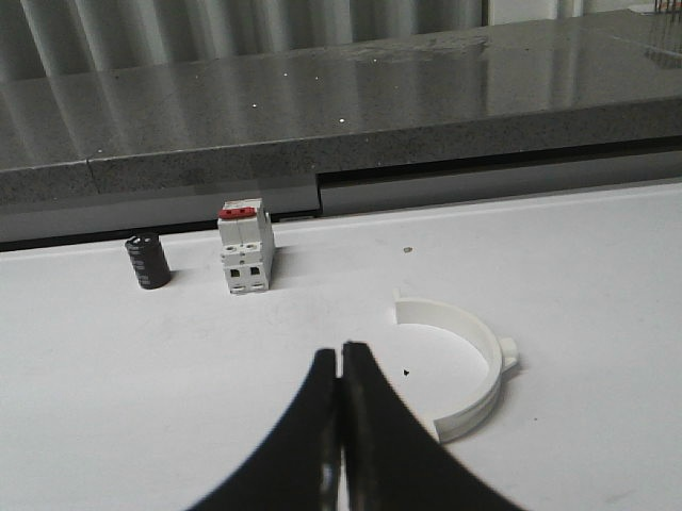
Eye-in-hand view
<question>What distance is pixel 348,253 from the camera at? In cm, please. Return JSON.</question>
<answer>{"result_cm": 51.5}</answer>
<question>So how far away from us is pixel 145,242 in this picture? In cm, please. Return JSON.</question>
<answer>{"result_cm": 48.0}</answer>
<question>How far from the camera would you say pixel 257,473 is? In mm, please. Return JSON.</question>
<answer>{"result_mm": 69}</answer>
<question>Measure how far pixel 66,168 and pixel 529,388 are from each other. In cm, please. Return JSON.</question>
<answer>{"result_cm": 47.3}</answer>
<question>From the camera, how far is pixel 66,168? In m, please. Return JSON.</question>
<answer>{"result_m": 0.535}</answer>
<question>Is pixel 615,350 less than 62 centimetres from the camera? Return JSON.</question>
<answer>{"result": true}</answer>
